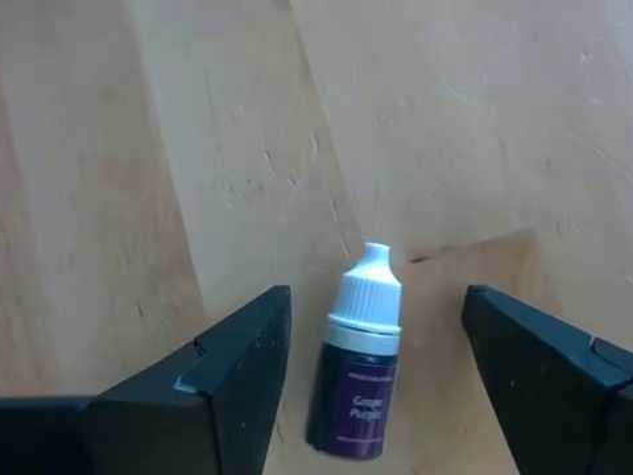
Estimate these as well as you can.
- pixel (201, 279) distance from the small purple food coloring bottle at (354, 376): 49 mm
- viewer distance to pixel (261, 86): 119 mm
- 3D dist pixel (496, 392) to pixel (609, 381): 34 mm
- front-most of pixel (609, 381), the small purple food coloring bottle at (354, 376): pixel (609, 381)
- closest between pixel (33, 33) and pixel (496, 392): pixel (496, 392)
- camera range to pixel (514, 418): 82 mm
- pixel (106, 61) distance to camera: 127 mm
